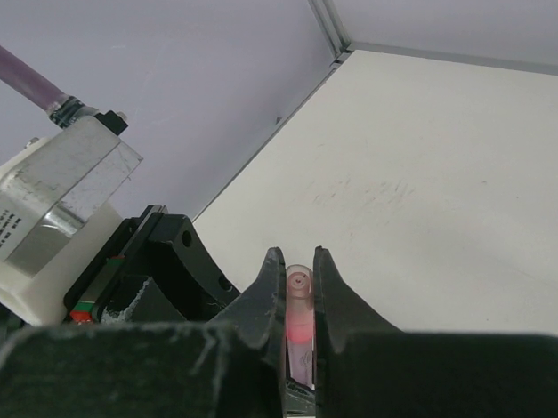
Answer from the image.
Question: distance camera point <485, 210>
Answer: approx. 377mm

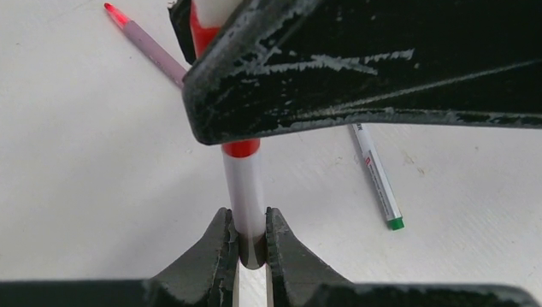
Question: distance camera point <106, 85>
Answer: approx. 259mm

